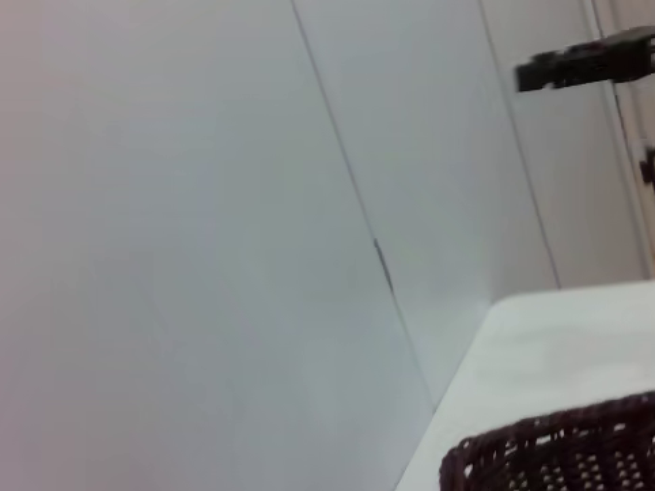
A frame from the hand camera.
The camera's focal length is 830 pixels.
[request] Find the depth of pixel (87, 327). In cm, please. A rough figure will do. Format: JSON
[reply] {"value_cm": 42}
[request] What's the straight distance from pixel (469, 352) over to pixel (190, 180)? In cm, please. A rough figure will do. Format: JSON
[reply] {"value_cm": 44}
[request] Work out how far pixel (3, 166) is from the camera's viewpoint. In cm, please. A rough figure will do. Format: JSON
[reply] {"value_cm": 38}
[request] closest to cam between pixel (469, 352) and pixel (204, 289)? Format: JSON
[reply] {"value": "pixel (204, 289)"}
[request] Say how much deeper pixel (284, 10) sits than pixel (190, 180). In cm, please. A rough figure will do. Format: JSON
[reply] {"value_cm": 11}
